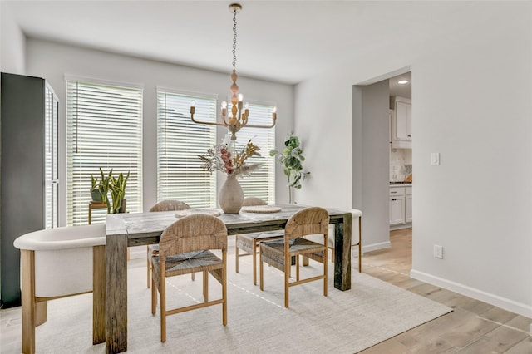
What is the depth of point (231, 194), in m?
2.744
